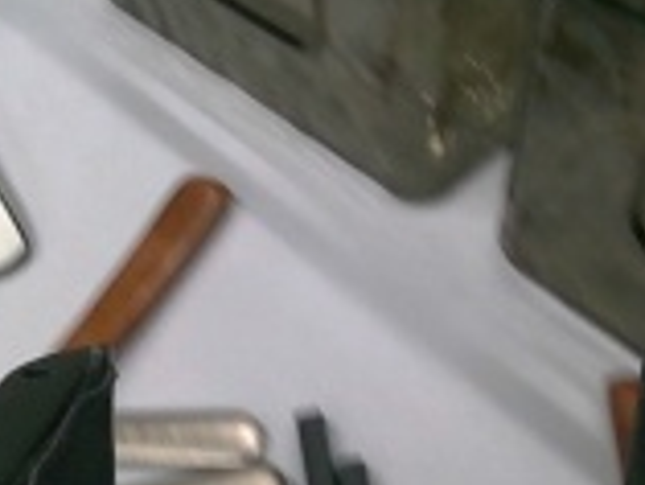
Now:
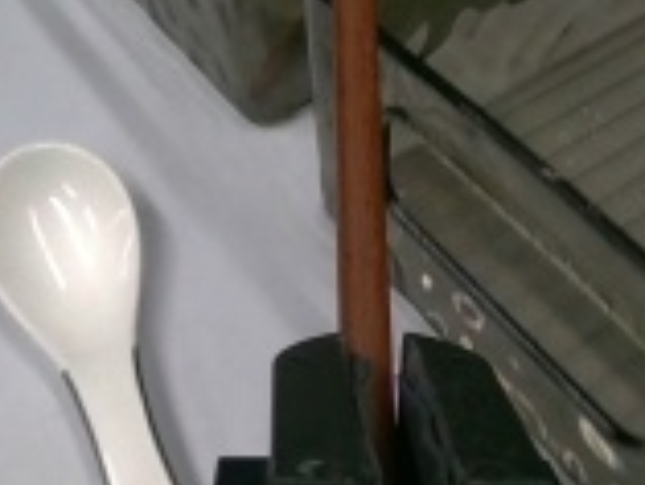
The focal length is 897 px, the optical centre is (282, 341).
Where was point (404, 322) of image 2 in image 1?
[172, 61]
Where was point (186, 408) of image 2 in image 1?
out of view
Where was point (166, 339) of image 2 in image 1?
out of view
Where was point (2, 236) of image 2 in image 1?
out of view
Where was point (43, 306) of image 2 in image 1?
out of view
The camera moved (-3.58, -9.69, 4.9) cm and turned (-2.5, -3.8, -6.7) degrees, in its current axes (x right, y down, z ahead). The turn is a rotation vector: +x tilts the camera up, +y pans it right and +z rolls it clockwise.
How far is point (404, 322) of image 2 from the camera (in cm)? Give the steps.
Same point in image 1: (172, 61)
Lens distortion: small
Without the rotation = (172, 61) rotated by (2.5, 3.8, 6.7) degrees = (267, 11)
Shift in y = 11 - 322 = -311 px
Pixels from centre = 11 - 341 = -330 px
Depth = (focal length * move down - pixels from centre * move ahead) / shift = (897 * (-9.69) - (-330) * 4.9) / (-311) = (-8691.93 - (-1617)) / (-311) = -7074.93 / (-311) = 22.7 cm
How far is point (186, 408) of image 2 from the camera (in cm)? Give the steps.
Same point in image 1: out of view, so can't triangulate
Estimated depth ~ 22.0 cm
